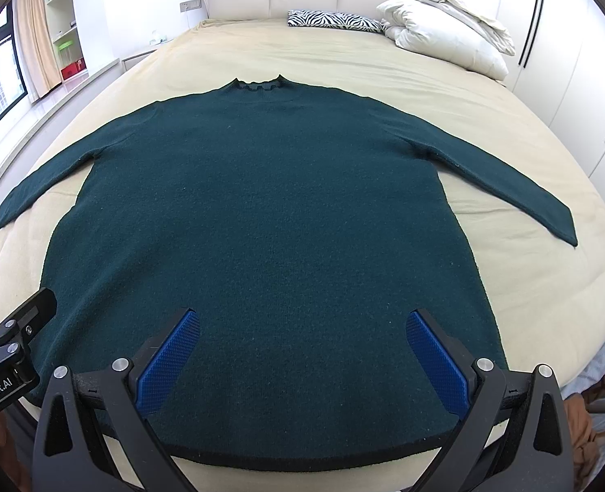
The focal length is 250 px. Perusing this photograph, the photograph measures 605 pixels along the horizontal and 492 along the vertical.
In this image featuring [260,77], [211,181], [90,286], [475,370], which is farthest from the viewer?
[260,77]

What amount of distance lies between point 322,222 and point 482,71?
4.919ft

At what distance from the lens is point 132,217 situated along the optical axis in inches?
9.66

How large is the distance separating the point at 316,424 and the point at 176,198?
0.878 feet

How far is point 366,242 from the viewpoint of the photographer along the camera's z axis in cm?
24.6

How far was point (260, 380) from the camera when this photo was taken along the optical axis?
179mm

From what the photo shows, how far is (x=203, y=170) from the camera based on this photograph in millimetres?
290

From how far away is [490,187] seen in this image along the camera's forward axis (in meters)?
0.33

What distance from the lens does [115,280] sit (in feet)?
0.66

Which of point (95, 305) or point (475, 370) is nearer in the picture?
point (475, 370)

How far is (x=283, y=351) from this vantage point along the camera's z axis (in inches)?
7.56

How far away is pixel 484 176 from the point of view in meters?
0.34

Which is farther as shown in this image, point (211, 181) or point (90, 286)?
point (211, 181)

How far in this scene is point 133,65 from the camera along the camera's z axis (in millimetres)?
1218

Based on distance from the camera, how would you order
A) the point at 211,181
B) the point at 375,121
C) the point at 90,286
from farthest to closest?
the point at 375,121, the point at 211,181, the point at 90,286

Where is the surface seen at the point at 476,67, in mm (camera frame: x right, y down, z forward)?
(944, -967, 875)

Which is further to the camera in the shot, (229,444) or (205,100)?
(205,100)

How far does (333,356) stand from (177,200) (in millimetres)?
230

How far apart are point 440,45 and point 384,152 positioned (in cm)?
112.6

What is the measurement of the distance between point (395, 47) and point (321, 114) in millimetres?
1061

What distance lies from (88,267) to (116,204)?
0.303 feet

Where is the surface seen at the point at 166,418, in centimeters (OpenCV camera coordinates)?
(-11.2, 14.1, 15.1)

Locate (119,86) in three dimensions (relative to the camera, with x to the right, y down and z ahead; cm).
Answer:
(-57.9, -50.3, 52.5)
